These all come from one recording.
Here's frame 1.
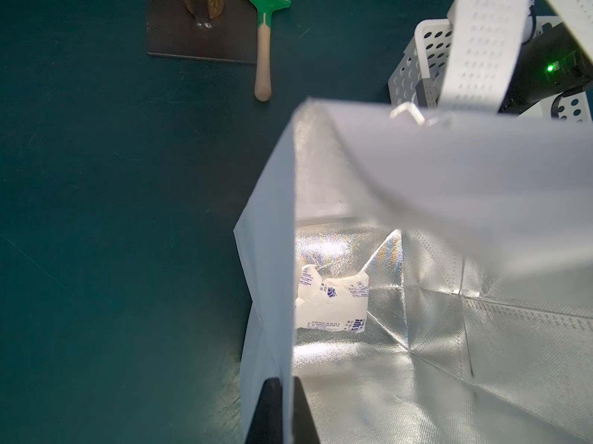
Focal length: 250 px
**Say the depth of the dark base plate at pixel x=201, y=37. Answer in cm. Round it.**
33cm.

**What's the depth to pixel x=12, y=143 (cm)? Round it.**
28cm.

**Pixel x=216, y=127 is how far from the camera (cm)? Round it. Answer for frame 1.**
32cm.

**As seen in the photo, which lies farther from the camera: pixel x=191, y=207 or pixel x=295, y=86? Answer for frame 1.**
Pixel x=295, y=86.

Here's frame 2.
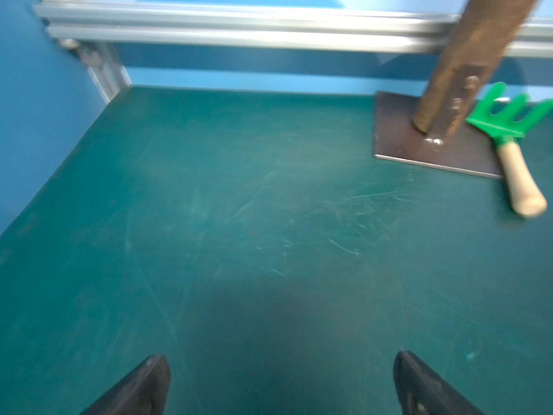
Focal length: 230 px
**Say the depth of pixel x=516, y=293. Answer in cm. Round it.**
17cm.

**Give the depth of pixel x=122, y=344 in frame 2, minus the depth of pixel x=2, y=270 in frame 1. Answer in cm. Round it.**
-10cm.

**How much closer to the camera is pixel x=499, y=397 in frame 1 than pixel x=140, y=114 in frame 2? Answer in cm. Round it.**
7cm.

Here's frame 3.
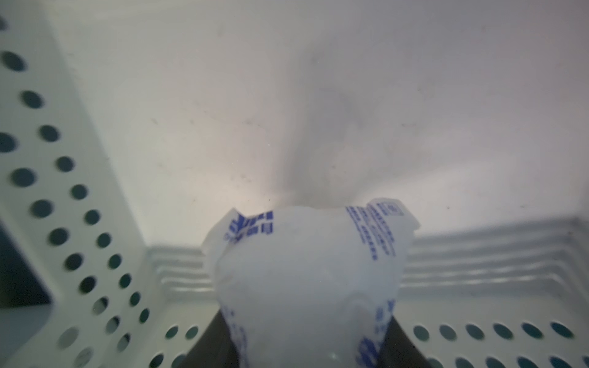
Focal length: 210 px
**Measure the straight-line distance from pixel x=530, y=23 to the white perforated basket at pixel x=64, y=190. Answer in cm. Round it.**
22cm.

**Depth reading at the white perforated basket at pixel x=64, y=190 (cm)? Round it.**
10cm.

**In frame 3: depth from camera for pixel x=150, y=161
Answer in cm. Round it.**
12cm.

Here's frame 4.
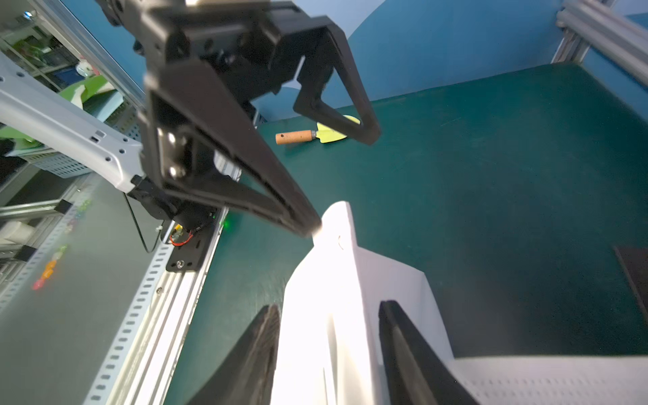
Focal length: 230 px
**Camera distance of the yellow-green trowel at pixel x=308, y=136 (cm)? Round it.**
52cm.

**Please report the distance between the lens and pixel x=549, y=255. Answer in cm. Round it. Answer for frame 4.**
29cm.

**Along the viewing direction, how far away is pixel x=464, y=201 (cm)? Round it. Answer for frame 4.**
36cm.

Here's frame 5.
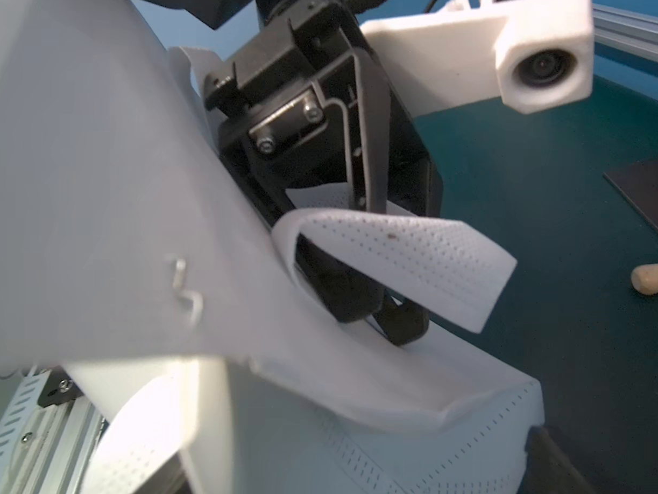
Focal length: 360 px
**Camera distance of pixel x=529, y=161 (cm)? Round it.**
44cm.

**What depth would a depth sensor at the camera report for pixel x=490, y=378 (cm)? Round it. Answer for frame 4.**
24cm.

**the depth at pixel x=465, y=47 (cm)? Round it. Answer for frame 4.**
50cm.

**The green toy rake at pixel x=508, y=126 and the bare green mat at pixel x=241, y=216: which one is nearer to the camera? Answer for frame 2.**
The bare green mat.

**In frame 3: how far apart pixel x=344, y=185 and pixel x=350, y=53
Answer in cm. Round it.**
6cm.

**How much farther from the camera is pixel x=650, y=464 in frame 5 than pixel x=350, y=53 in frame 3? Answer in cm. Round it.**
11cm.

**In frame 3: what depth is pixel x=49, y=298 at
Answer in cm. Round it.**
10cm.

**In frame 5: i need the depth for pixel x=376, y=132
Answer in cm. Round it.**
11cm.

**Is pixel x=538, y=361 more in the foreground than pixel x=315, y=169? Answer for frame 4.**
Yes.

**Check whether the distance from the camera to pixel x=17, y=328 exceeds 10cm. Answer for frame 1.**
Yes.

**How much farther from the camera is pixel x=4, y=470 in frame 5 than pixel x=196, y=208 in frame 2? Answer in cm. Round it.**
17cm.

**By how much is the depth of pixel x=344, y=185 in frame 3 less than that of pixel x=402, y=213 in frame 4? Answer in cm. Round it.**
25cm.

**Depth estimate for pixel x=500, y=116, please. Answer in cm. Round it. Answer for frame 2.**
27cm.

